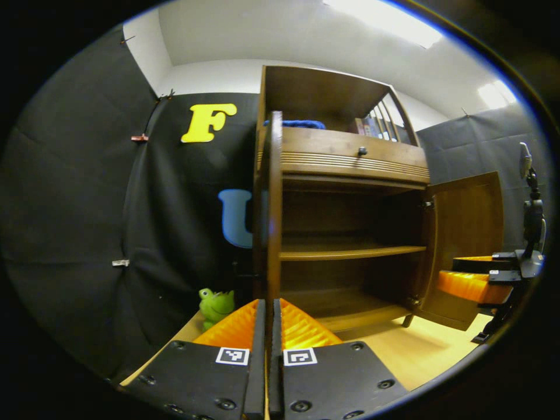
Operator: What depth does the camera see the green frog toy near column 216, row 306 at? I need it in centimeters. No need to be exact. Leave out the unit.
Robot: 49
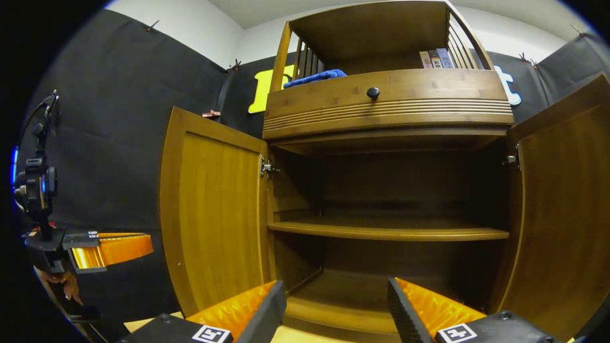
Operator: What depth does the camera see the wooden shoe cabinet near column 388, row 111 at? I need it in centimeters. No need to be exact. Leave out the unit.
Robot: 39
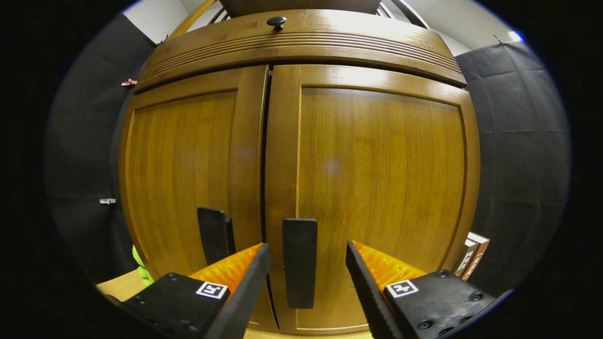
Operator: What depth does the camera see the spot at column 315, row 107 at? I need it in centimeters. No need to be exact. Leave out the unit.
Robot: 17
